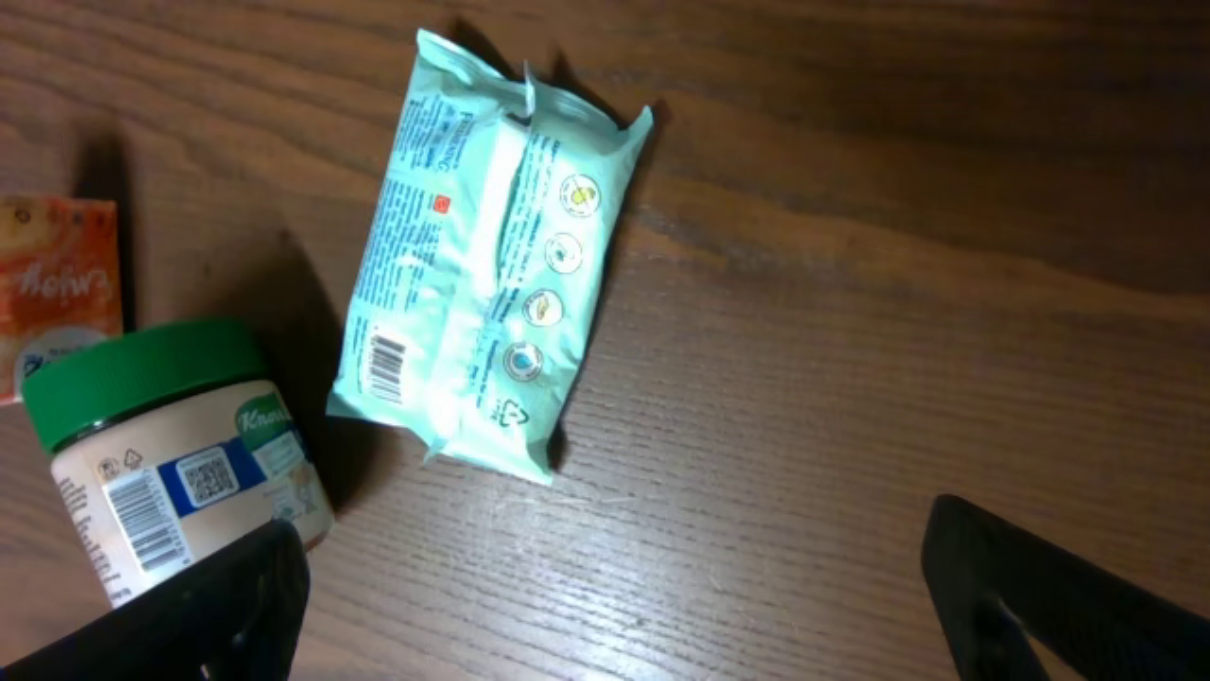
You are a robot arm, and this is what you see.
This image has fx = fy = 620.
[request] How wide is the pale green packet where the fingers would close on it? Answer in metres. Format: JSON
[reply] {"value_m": 0.075}
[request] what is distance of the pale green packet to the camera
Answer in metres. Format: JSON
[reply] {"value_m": 0.195}
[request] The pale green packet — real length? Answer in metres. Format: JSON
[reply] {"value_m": 0.127}
